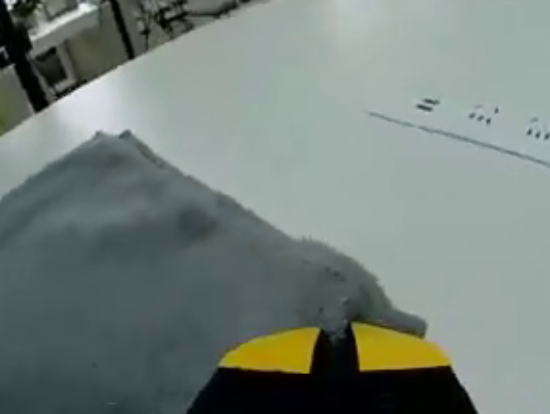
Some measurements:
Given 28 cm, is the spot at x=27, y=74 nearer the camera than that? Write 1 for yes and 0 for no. 0
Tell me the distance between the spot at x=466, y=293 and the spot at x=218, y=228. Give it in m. 0.125 m
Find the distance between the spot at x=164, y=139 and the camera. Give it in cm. 33.6 cm
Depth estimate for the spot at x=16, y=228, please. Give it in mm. 269 mm
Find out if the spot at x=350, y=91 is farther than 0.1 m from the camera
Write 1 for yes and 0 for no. 1
